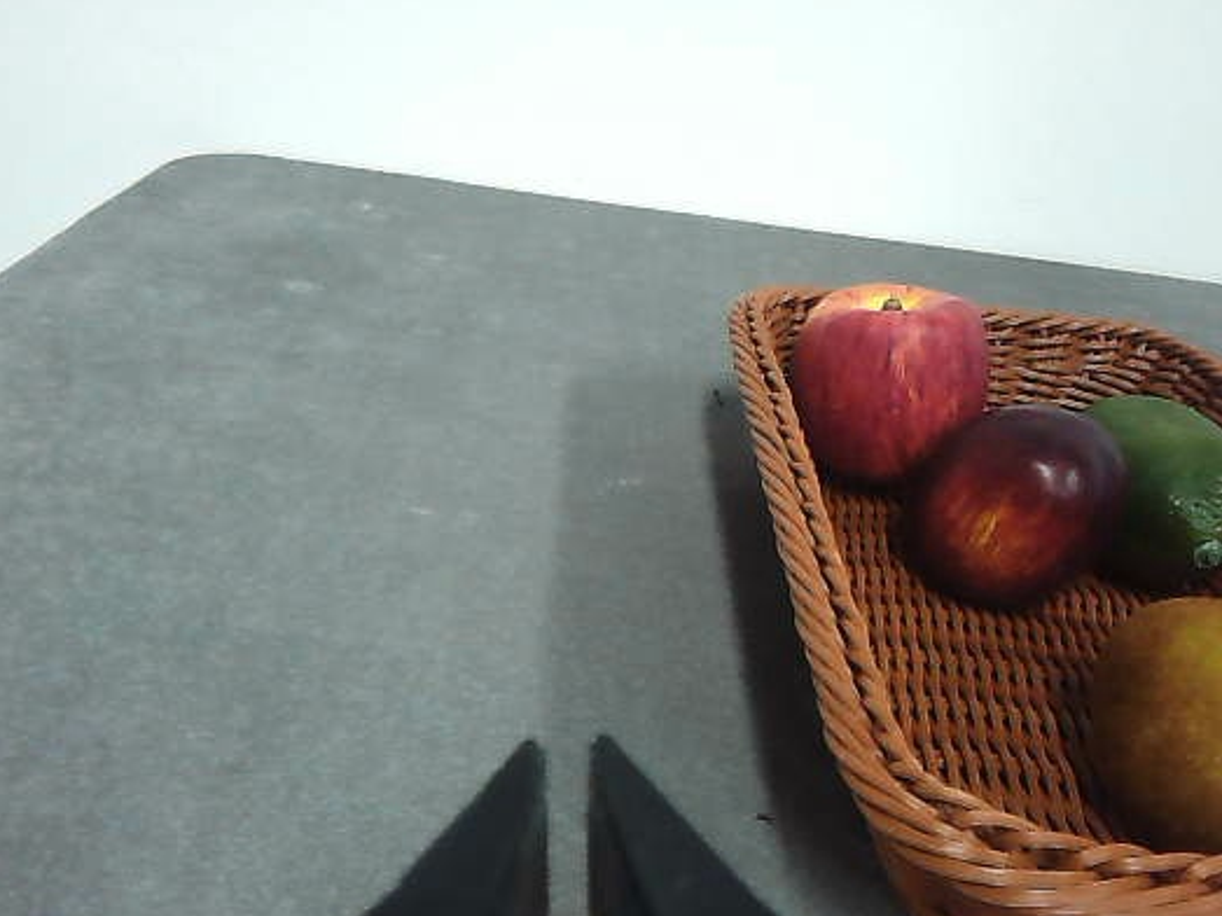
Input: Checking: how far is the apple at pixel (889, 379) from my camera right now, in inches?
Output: About 14.2 inches.
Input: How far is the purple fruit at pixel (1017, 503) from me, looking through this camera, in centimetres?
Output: About 31.7 centimetres.
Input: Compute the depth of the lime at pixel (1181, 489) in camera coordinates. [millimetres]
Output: About 336 millimetres.
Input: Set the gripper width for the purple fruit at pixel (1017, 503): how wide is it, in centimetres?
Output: About 6.9 centimetres.
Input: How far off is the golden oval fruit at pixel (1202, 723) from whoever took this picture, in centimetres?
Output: About 24.7 centimetres.
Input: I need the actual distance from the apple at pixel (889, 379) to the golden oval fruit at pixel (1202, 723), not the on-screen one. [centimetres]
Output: About 15.3 centimetres.
